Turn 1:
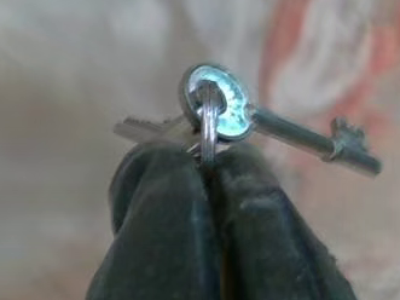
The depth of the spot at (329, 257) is 7 cm.
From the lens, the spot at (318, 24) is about 24 cm away.
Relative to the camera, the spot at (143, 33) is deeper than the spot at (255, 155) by 9 cm.
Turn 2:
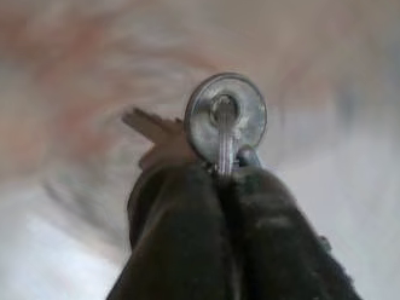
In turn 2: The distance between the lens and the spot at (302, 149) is 80 cm.
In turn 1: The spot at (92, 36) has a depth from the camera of 17 cm.
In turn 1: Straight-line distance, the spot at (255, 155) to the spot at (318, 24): 18 cm.
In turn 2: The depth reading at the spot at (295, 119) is 78 cm.
